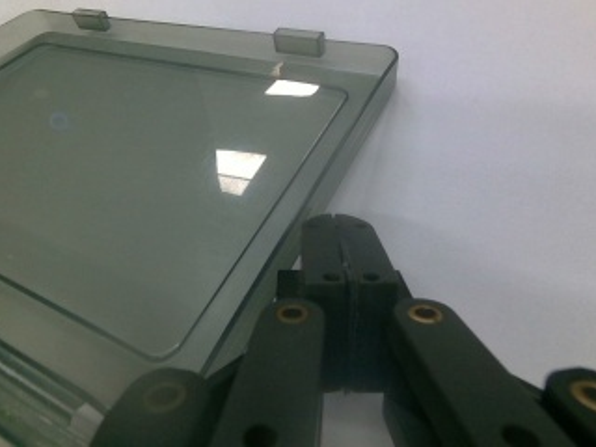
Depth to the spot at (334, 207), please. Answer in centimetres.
11.2 cm

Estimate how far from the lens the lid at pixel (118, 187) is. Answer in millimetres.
138 mm

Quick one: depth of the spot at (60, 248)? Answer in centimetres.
12.3 cm

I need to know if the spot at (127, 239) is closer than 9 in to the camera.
Yes

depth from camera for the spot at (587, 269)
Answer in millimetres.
101 mm

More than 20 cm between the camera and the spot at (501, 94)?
No

